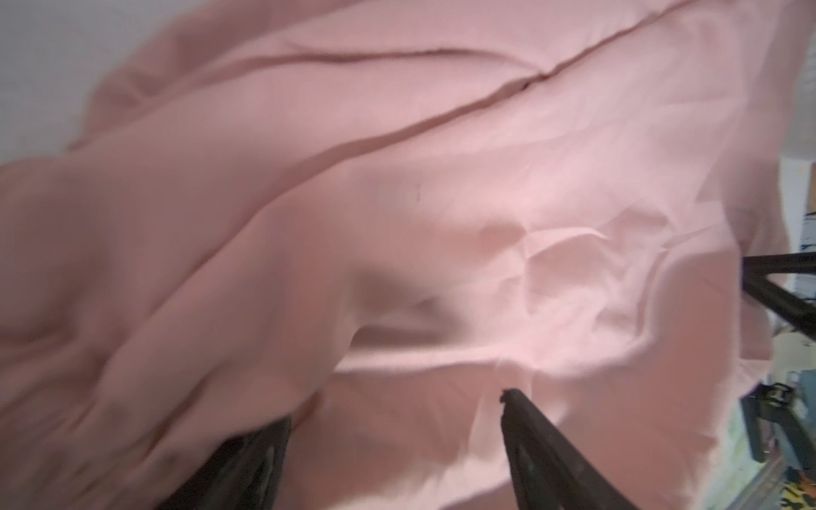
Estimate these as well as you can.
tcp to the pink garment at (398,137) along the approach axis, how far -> 3.8 centimetres
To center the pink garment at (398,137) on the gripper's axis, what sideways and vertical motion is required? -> right 0.1 centimetres / up 7.5 centimetres
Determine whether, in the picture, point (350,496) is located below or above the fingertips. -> below
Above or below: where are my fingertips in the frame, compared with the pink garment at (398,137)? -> below
